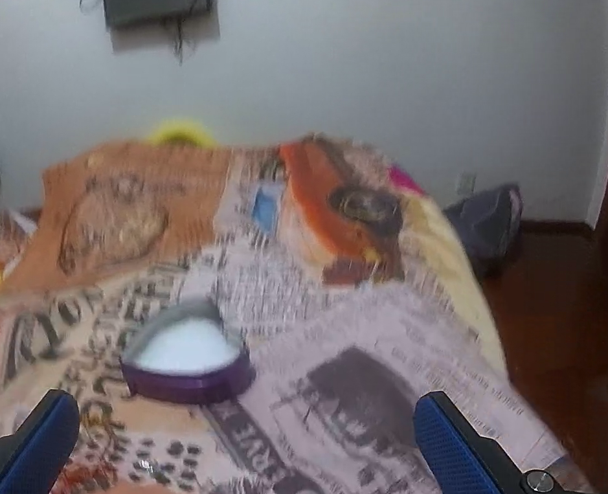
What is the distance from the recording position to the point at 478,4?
1276 mm

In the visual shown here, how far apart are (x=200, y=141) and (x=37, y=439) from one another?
1520 millimetres

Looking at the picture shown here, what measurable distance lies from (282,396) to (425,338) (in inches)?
5.32

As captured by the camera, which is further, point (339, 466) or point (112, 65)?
point (112, 65)

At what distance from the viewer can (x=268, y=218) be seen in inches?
26.81

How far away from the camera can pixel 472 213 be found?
1.448m

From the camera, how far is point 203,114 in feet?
4.717

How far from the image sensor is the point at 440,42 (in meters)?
1.359

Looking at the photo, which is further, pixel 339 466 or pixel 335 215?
pixel 335 215

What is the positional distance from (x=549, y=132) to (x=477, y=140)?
410 millimetres

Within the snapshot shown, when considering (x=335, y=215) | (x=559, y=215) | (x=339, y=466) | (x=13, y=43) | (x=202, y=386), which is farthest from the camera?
(x=559, y=215)

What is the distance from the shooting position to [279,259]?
54.0 centimetres

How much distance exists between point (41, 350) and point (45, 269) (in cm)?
31.2

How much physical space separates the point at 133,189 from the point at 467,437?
0.721m

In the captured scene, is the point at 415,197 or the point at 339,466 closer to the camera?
the point at 339,466

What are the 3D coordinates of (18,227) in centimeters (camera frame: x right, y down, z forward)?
(-77.8, -7.2, 90.1)

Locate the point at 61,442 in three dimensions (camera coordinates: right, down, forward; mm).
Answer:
(-66, 54, 86)

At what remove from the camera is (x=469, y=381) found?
0.281 meters

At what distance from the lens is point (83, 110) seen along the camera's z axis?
1.353 meters

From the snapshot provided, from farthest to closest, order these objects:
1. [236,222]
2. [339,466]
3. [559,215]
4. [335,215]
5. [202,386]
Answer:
[559,215] > [335,215] > [236,222] > [202,386] > [339,466]

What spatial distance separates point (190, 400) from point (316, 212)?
0.507 metres

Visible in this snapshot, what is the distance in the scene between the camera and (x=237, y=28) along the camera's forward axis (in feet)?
4.223

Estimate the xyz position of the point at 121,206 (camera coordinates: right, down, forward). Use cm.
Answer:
(-32.6, -7.9, 66.9)
